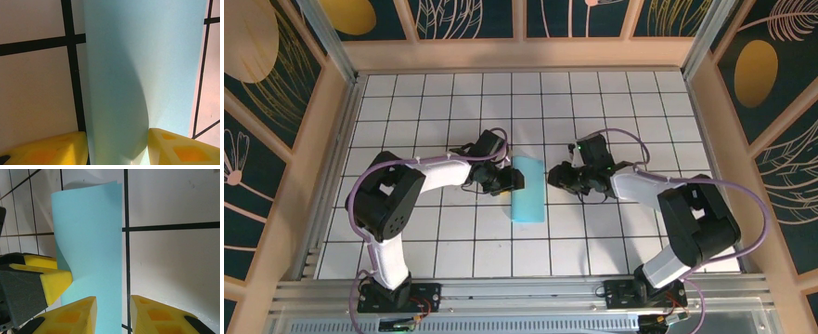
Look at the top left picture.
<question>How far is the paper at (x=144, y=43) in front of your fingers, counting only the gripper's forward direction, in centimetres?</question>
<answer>about 2.2cm</answer>
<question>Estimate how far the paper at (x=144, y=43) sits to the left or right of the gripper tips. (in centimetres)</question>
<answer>right by 1.6cm</answer>
